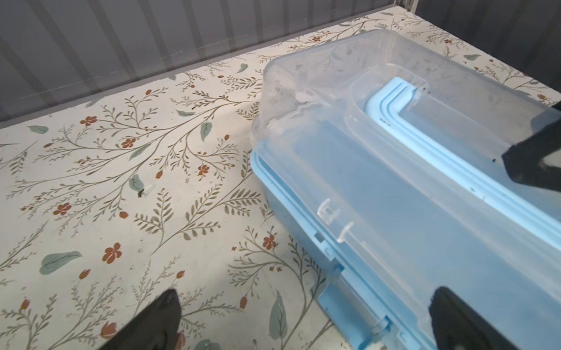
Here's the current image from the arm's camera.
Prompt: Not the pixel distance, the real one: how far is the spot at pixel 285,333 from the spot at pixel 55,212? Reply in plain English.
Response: I'd say 25.4 cm.

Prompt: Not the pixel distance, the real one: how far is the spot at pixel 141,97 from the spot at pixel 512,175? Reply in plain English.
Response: I'd say 42.0 cm.

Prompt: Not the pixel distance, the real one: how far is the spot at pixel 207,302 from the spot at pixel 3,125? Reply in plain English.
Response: I'd say 36.4 cm.

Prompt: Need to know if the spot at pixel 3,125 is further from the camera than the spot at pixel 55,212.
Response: Yes

